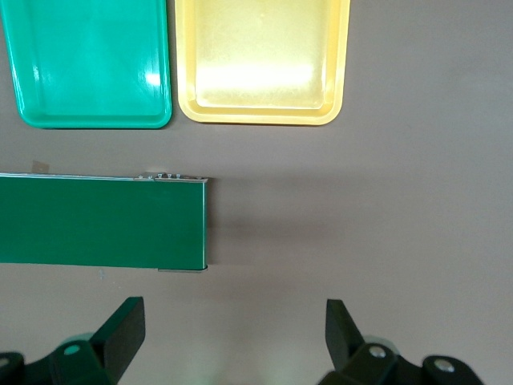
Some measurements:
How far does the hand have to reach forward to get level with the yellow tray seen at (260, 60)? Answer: About 377 millimeters.
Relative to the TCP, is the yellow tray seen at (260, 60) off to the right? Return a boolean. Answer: True
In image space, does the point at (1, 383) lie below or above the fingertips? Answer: Below.
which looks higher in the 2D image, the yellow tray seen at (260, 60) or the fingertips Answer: The yellow tray seen at (260, 60).
